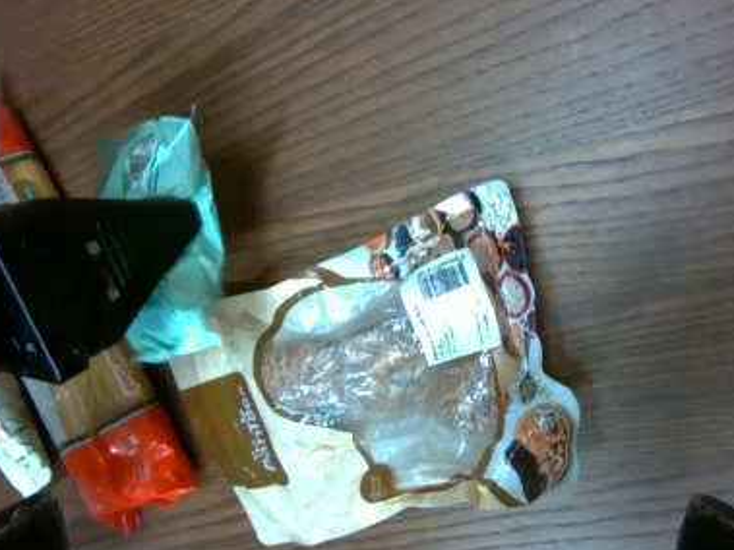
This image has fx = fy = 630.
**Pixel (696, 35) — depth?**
approximately 275 millimeters

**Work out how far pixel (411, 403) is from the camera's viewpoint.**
approximately 312 millimeters

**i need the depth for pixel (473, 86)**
approximately 313 millimeters

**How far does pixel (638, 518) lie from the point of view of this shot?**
approximately 304 millimeters

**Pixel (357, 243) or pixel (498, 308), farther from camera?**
pixel (357, 243)

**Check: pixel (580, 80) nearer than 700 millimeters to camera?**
yes

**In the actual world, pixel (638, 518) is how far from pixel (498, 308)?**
approximately 128 millimeters

